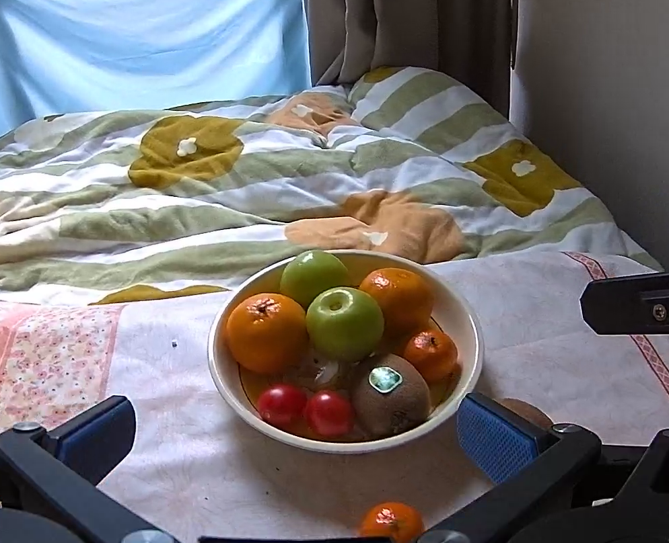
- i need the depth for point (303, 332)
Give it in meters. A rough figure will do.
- about 0.35 meters
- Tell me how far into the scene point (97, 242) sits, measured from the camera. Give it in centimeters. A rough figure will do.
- about 82 centimeters
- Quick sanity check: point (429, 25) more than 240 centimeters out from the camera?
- no
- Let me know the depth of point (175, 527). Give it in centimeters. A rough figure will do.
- about 27 centimeters
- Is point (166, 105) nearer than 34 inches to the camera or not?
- no
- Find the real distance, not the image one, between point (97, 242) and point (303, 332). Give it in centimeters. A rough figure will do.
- about 62 centimeters
